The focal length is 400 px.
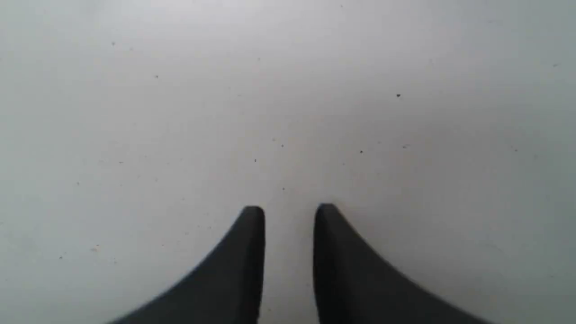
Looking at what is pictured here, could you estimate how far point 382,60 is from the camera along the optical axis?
7.08 inches

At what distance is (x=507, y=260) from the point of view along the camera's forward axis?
0.725 feet

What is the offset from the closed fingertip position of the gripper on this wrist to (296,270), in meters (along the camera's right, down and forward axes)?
(0.005, 0.038, 0.086)

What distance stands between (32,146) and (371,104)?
149 millimetres

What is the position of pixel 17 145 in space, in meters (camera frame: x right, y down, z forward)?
(-0.112, 0.003, 0.173)

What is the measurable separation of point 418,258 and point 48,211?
181 mm

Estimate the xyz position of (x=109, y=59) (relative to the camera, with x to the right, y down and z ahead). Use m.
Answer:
(-0.071, -0.032, 0.167)

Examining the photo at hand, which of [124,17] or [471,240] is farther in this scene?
[471,240]

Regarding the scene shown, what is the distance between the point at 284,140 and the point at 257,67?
35mm

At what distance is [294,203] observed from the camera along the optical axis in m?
0.196

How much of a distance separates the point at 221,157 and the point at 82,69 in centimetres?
6.7

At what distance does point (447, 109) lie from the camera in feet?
0.625

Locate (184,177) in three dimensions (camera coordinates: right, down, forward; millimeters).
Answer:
(-45, 18, 186)

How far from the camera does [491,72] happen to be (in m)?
0.187

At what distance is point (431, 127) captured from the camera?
0.192m

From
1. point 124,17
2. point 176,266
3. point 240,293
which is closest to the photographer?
point 240,293

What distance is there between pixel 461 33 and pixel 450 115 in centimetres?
3.7

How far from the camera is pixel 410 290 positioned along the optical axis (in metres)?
0.073

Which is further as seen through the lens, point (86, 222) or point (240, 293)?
point (86, 222)

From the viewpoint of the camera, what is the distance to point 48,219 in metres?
0.184

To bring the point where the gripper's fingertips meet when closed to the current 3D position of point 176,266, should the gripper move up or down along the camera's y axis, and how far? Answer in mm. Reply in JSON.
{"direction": "down", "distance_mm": 33}

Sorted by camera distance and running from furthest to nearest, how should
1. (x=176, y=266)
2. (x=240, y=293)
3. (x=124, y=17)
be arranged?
(x=176, y=266) > (x=124, y=17) > (x=240, y=293)

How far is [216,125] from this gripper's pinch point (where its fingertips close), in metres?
0.075

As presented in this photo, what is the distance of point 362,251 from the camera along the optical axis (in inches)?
3.50

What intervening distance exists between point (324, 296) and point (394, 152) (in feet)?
0.361

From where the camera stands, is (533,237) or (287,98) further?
(533,237)

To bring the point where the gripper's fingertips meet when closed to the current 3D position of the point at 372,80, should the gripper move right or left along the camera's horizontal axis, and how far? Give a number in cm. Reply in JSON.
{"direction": "right", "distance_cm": 3.8}
